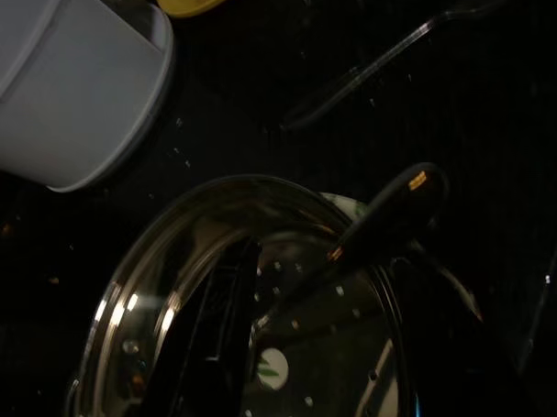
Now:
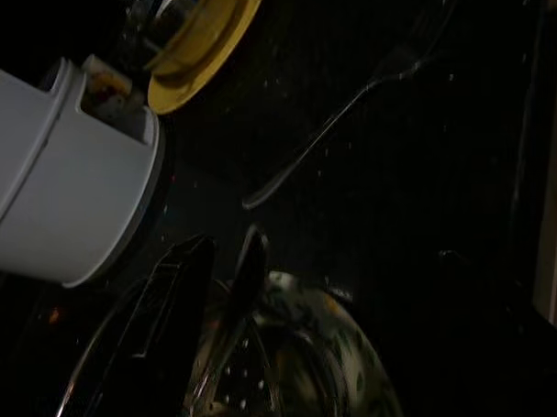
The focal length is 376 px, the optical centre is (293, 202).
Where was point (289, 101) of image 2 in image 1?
[337, 22]
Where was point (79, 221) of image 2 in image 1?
[83, 120]
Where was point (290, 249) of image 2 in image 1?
[335, 174]
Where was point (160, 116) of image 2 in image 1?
[172, 20]
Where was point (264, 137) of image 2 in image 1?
[306, 57]
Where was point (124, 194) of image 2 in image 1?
[133, 99]
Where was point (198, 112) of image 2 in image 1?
[220, 20]
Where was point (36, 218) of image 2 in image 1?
[37, 110]
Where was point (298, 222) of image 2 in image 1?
[346, 148]
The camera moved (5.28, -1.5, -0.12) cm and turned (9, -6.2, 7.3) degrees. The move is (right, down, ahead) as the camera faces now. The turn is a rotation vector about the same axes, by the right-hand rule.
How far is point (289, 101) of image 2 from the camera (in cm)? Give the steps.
In image 1: (337, 22)
Lens distortion: small
Without the rotation = (337, 22) rotated by (-9, 6.2, -7.3) degrees = (356, 82)
Disparity in x = 356 - 289 = 67 px
Pixels from centre = 356 - 293 = 63 px
Depth = (focal length · move right - pixels from centre · move ahead) / disparity = (376 · 5.28 - 63 · (-0.12)) / 67 = (1985.28 - (-7.56)) / 67 = 1992.84 / 67 = 29.7 cm
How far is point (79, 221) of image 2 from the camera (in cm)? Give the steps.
In image 1: (83, 120)
Lens distortion: small
Without the rotation = (83, 120) rotated by (-9, 6.2, -7.3) degrees = (132, 206)
Disparity in x = 132 - 79 = 53 px
Pixels from centre = 132 - 293 = -161 px
Depth = (focal length · move right - pixels from centre · move ahead) / disparity = (376 · 5.28 - (-161) · (-0.12)) / 53 = (1985.28 - 19.32) / 53 = 1965.96 / 53 = 37.1 cm
